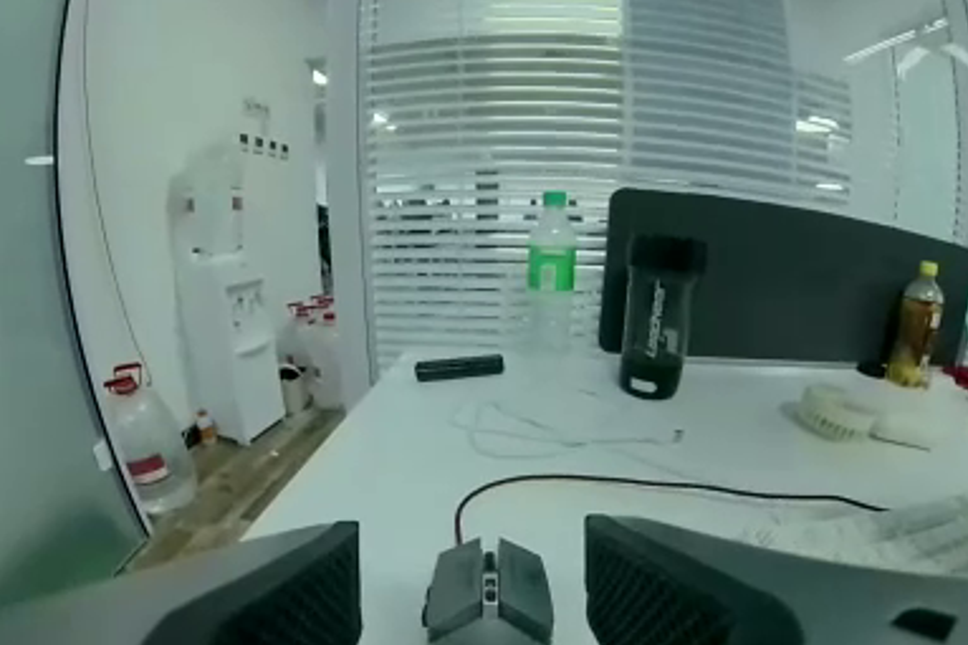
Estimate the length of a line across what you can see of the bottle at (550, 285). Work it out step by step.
True span ≈ 21.6 cm
Edge pixels: (550, 190), (550, 355)
Apparent span = 355 - 190 = 165 px
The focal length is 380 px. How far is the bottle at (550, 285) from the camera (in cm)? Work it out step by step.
Distance = focal length × true span / apparent span = 380 × 21.6 / 165 = 49.7 cm
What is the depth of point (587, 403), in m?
0.43
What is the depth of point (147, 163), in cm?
117.4
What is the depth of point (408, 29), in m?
0.50
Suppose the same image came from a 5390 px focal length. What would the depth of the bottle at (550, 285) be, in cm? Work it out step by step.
Distance = focal length × true span / apparent span = 5390 × 21.6 / 165 = 705.6 cm
